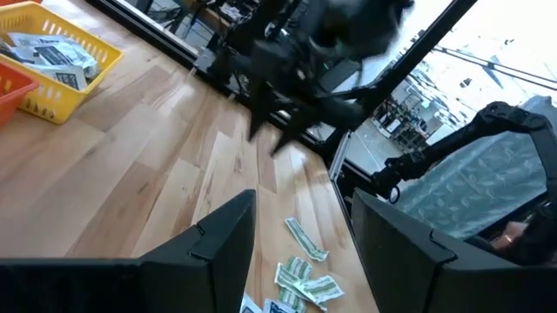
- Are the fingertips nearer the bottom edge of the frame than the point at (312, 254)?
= no
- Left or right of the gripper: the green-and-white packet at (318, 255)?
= right
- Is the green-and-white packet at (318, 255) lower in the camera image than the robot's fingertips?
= yes
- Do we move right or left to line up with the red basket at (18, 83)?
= left
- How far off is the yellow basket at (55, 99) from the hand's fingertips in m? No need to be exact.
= 0.31
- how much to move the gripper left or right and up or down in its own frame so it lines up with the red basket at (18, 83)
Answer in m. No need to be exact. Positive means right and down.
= -0.25, -0.03
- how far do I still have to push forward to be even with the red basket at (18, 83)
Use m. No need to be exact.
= 0.16
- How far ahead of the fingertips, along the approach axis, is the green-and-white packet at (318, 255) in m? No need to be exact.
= 0.27
